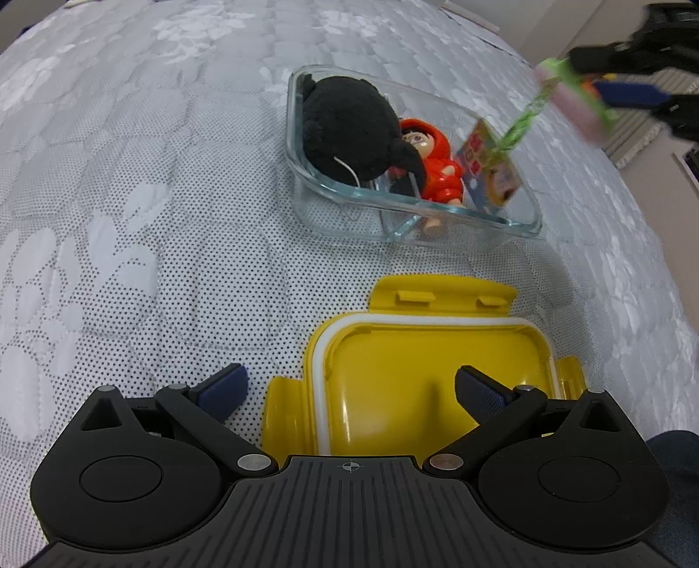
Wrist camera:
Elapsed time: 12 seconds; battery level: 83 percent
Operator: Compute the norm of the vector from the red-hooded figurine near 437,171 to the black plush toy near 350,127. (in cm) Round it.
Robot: About 7 centimetres.
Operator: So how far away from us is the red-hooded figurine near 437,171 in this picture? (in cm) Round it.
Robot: About 21 centimetres.
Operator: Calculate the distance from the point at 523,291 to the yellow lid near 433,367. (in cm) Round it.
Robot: About 12 centimetres apart.
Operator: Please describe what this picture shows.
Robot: A glass container holding a black plush toy, a red-hooded figurine and other small items rests on a pale quilted surface behind a yellow lid, with black gripper parts visible at the edges of the view.
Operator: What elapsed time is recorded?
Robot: The recorded elapsed time is 12 seconds.
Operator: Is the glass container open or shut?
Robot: Open
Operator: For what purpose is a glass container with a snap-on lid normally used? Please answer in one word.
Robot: Storage
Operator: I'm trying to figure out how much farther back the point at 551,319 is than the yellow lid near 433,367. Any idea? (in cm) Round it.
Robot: I'd say 6 centimetres.
